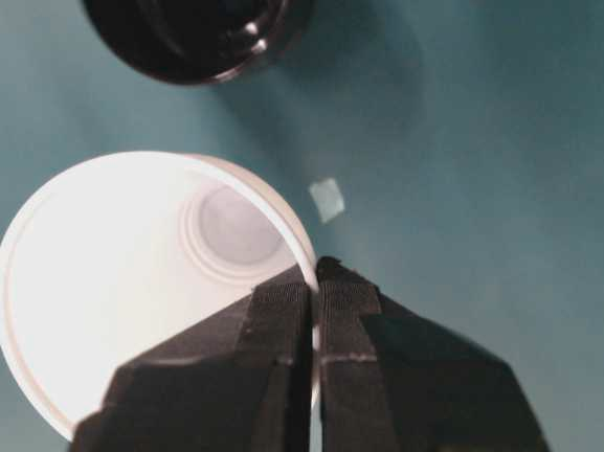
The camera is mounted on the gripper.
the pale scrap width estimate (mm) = 13
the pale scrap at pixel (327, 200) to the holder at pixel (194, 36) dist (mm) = 88
